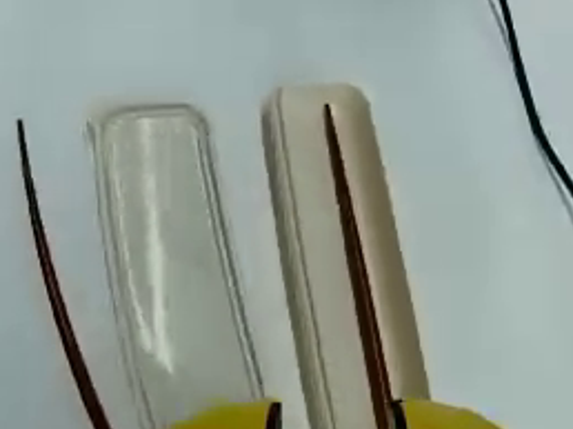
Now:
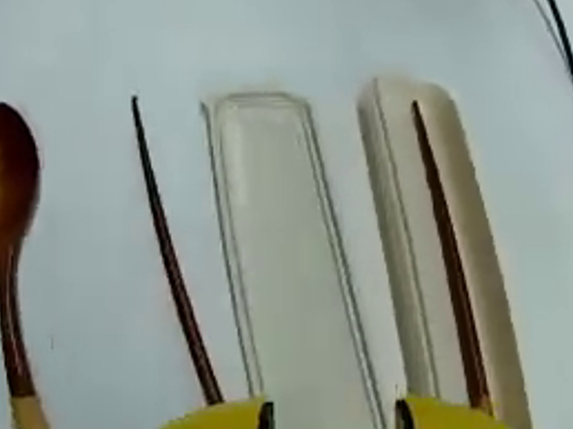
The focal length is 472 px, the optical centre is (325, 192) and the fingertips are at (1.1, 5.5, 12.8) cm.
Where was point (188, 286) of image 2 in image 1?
[73, 321]
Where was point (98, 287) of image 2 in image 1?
out of view
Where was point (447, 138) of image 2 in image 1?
[358, 143]
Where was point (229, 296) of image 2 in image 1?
[115, 326]
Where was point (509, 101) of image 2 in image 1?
[440, 92]
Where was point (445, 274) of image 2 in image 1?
[349, 286]
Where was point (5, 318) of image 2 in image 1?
out of view
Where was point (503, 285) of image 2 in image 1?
[409, 297]
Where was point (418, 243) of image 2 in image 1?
[321, 256]
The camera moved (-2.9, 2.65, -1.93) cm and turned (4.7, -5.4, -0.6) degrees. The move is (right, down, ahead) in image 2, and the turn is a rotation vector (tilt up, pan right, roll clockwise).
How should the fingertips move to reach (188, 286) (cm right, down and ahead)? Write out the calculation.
In image 1: (73, 321)
Lens distortion: too large to triangulate
Depth ≈ 19.4 cm
Right of the camera ≈ -5.9 cm
Down from the camera ≈ 4.0 cm
Offset = (right, down, depth) - fingertips = (-5.9, 4.0, 19.4) - (1.1, 5.5, 12.8) = (-7.0, -1.5, 6.6) cm
Would closing now pinch that exact spot? no
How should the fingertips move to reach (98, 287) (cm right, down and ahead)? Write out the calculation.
In image 1: out of view, so can't triangulate
Depth ≈ 18.0 cm
Right of the camera ≈ -9.6 cm
Down from the camera ≈ 4.0 cm
Offset = (right, down, depth) - fingertips = (-9.6, 4.0, 18.0) - (1.1, 5.5, 12.8) = (-10.7, -1.5, 5.2) cm
Would closing now pinch that exact spot? no
